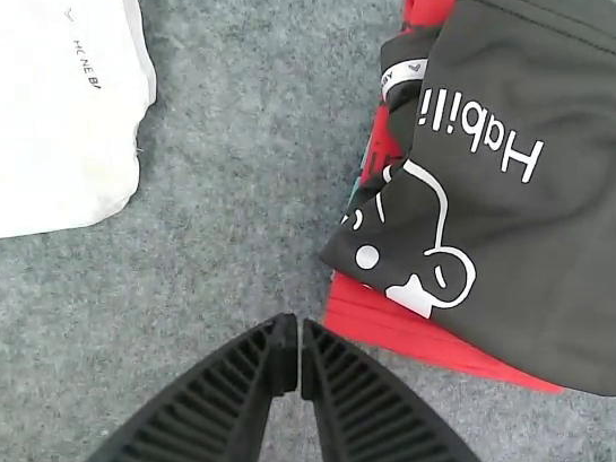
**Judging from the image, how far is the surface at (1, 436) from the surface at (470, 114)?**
10.0 inches

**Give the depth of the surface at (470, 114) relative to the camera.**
8.3 inches

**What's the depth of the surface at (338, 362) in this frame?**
4.4 inches

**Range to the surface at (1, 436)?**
9.4 inches

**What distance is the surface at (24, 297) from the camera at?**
9.5 inches

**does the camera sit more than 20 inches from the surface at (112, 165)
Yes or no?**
no

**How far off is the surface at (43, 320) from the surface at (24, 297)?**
0.5 inches

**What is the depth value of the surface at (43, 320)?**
9.6 inches

